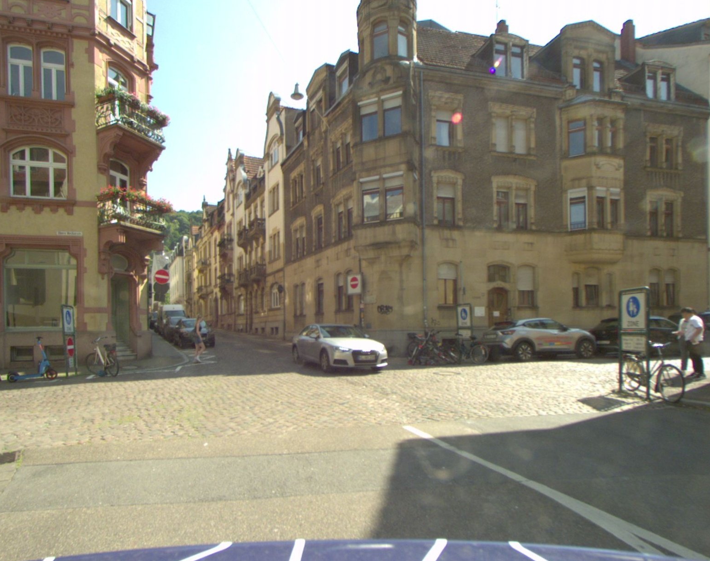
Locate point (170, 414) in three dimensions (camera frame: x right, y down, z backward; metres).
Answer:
(-3.40, 2.44, -7.03)

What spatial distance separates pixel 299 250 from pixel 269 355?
977 centimetres

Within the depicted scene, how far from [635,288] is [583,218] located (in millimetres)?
4637

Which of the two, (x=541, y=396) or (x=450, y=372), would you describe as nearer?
(x=541, y=396)

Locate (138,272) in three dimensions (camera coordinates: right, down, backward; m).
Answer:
(-8.41, -0.31, -15.27)

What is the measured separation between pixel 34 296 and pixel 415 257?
1744 cm

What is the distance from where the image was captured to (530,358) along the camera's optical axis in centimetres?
1521

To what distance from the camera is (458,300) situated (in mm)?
18799

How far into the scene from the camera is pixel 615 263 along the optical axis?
69.5 feet

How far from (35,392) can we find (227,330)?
3236 centimetres

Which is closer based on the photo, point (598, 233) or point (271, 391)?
point (271, 391)

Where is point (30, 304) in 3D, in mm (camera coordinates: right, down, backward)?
(-13977, 954, -16228)

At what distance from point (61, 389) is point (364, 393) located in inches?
311

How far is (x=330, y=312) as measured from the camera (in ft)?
70.8

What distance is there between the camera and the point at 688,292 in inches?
922

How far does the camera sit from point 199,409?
292 inches

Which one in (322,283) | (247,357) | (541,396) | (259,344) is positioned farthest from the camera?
(259,344)

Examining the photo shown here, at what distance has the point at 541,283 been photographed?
66.5 feet

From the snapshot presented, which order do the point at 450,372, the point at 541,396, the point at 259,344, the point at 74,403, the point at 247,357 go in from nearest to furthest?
1. the point at 74,403
2. the point at 541,396
3. the point at 450,372
4. the point at 247,357
5. the point at 259,344

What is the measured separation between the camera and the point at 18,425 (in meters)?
6.16

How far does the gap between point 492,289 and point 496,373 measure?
7075 millimetres

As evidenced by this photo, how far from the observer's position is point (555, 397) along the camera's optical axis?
9.31 meters

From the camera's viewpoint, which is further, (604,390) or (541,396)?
(604,390)
